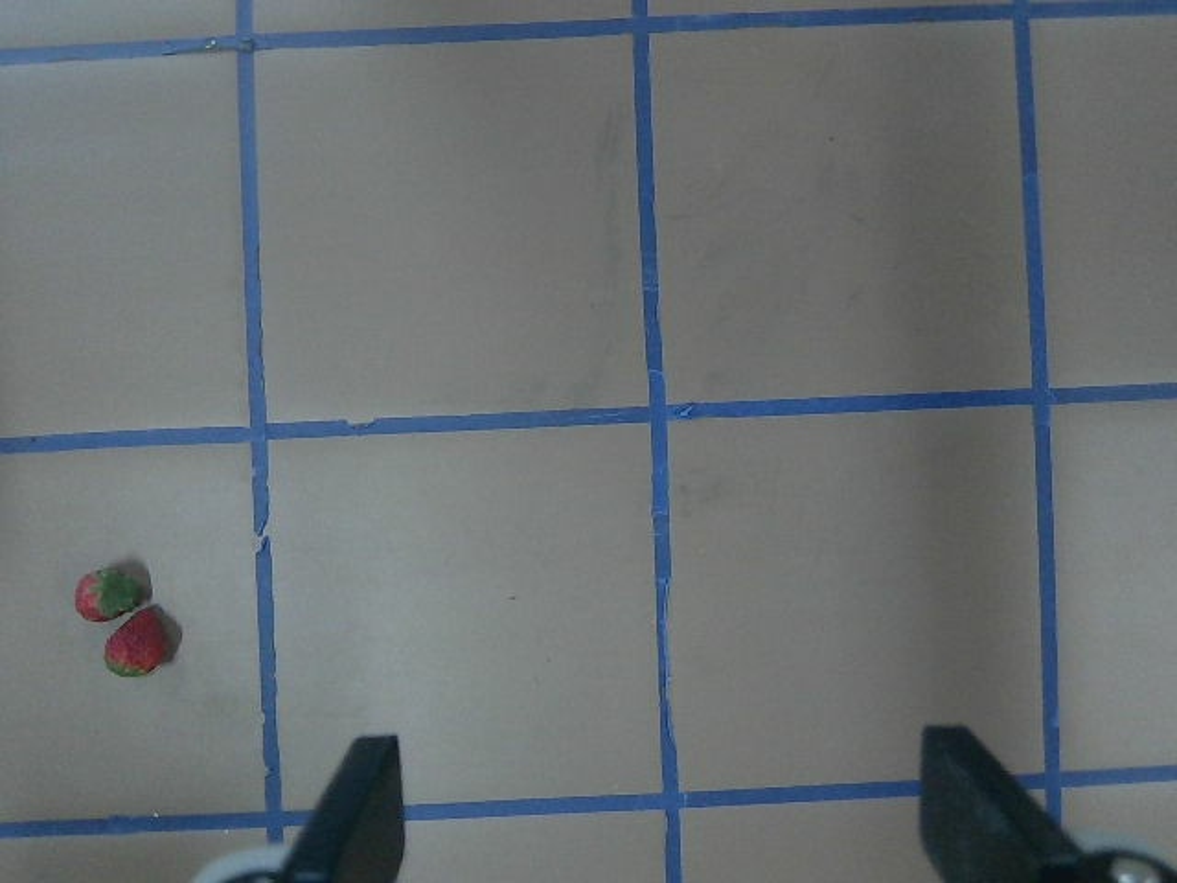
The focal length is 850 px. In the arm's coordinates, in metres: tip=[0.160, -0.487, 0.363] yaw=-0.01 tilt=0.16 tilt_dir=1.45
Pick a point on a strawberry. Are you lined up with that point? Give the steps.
Strawberry: pixel (107, 593)
Spot straight below the gripper: (608, 572)
Offset right in the image ≈ -0.291 m
Offset up in the image ≈ -0.004 m
Image right, in the arm's axes = (cos(yaw), sin(yaw)) = (cos(-0.01), sin(-0.01)) = (1.000, -0.010)
Image up, in the arm's axes = (-sin(yaw), cos(yaw)) = (0.010, 1.000)
Move = offset right · image right + offset up · image up = -0.291 · (1.000, -0.010) + (-0.004) · (0.010, 1.000) = (-0.291, -0.001) m
New position = tip + move = (0.160, -0.487) + (-0.291, -0.001) = (-0.131, -0.488) m
Length of the move = √((-0.291)² + (-0.001)²) = 0.291 m
Lined up (within 0.02 m)? 0.291 ≥ 0.02, so no
